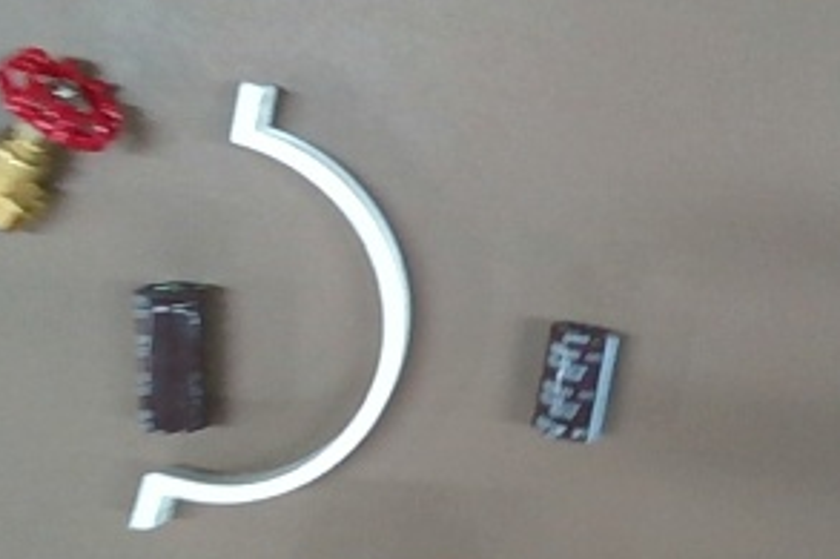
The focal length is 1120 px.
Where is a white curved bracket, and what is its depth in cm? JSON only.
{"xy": [250, 130], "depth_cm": 45.5}
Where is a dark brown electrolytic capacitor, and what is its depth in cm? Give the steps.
Location: (176, 308)
Edge pixels: (172, 282), (172, 431)
Size in pixels = 431 - 282 = 149 px
True size: about 6.3 cm
Distance from the camera = focal length * true size / size in pixels = 1120 * 6.3 / 149 = 47.4 cm
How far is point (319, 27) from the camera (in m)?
0.473
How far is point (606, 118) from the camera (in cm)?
47.9
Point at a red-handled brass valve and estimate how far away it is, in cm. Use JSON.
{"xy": [67, 110], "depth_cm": 43.6}
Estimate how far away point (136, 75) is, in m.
0.475
